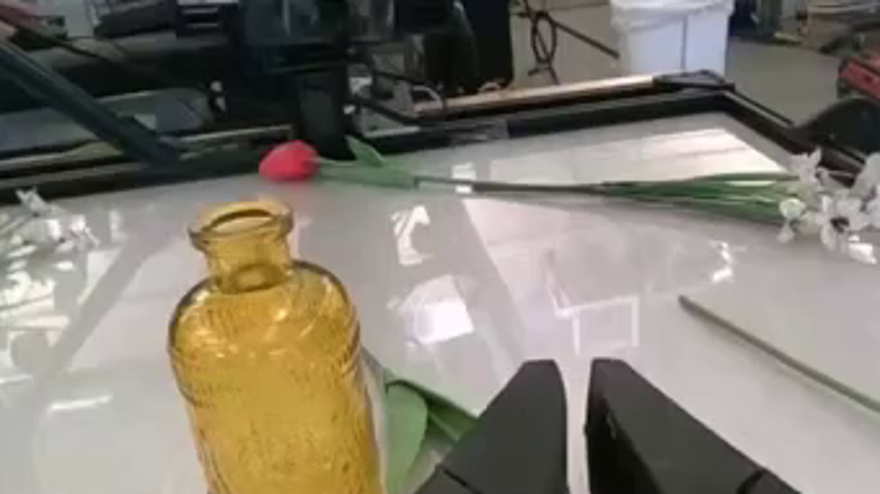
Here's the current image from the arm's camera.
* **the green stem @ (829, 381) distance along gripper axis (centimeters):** 22.8
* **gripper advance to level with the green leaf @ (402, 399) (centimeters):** 24.3
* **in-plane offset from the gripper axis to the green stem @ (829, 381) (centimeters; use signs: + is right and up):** [+13.5, -12.3]
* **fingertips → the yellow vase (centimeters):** 17.7
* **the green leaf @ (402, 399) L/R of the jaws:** left
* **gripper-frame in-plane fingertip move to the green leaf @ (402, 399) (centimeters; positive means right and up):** [-5.4, -14.0]
